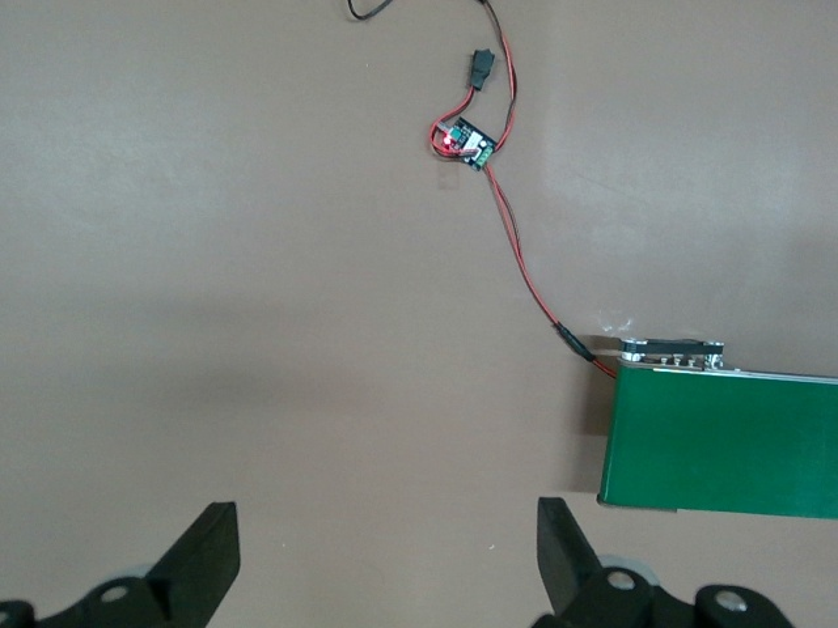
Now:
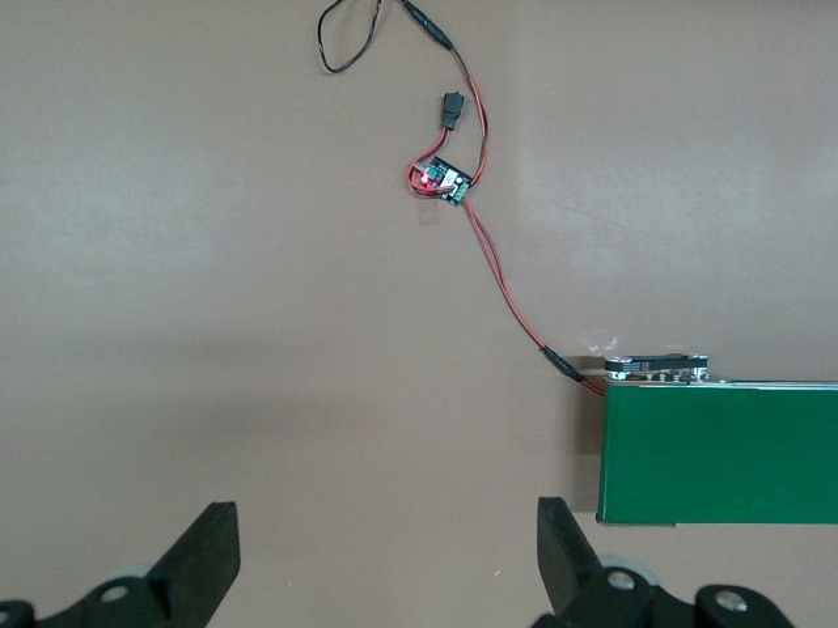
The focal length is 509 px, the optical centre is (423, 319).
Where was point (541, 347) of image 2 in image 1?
[554, 323]
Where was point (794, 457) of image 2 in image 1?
[802, 450]
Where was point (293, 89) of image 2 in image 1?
[316, 35]
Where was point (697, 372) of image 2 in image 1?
[711, 359]
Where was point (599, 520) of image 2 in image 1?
[600, 501]
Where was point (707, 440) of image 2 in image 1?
[717, 428]
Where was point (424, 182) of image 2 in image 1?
[447, 143]
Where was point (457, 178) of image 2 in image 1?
[481, 142]
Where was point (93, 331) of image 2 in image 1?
[93, 277]
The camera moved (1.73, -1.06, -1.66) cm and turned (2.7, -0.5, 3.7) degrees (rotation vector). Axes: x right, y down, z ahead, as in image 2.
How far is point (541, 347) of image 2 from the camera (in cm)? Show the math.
Match in image 1: (554, 323)
Lens distortion: small
Without the rotation = (554, 323) rotated by (-2.7, 0.5, -3.7) degrees = (560, 338)
Parallax in x = 560 - 541 = 19 px
Pixels from centre = 560 - 423 = 137 px
Depth = (focal length · move right - pixels from centre · move ahead) / parallax = (509 · 1.73 - 137 · (-1.66)) / 19 = (880.57 - (-227.42)) / 19 = 1107.99 / 19 = 58.3 cm
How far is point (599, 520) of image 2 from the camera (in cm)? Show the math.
Match in image 1: (600, 501)
Lens distortion: small
Without the rotation = (600, 501) rotated by (-2.7, 0.5, -3.7) degrees = (621, 517)
Parallax in x = 621 - 599 = 22 px
Pixels from centre = 621 - 423 = 198 px
Depth = (focal length · move right - pixels from centre · move ahead) / parallax = (509 · 1.73 - 198 · (-1.66)) / 22 = (880.57 - (-328.68)) / 22 = 1209.25 / 22 = 55.0 cm
